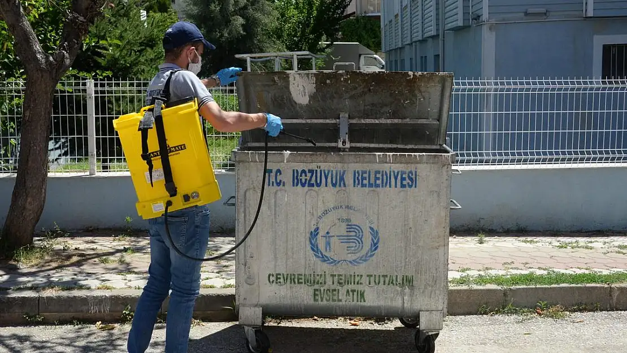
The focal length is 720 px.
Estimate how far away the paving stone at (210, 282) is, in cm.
616.0
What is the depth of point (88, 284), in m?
6.05
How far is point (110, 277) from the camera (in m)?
6.31
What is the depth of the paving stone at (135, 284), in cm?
609.4
